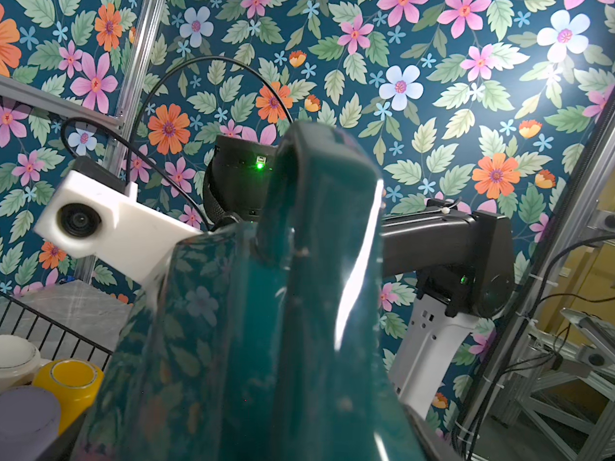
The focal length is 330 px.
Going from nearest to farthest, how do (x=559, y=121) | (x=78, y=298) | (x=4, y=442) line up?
(x=4, y=442)
(x=78, y=298)
(x=559, y=121)

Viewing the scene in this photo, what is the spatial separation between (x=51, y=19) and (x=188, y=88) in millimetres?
305

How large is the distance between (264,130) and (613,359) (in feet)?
2.62

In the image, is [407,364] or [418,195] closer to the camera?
[407,364]

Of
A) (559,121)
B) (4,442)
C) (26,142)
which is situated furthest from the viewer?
(559,121)

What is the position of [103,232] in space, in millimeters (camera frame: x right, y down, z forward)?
(-116, 1, 169)

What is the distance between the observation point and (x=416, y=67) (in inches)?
30.07

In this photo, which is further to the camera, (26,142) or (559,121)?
(559,121)

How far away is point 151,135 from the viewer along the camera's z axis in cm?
80.1

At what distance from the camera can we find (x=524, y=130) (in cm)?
76.6

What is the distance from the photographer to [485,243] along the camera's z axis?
39.7 cm

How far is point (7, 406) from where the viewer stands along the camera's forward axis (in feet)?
0.78

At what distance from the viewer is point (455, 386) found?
2.689 ft

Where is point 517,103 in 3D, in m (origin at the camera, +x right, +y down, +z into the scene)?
(0.419, -0.243, 0.762)

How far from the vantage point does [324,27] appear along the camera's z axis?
0.77 metres

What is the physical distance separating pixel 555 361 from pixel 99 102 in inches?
46.12

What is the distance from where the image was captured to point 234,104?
30.94 inches

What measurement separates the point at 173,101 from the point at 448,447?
0.88 meters

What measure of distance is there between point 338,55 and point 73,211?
732 millimetres

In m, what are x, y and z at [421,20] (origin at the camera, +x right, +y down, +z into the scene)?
(0.232, -0.417, 0.755)

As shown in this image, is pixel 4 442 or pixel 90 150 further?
pixel 90 150

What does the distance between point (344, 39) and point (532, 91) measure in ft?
1.30

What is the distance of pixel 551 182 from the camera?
2.536 ft
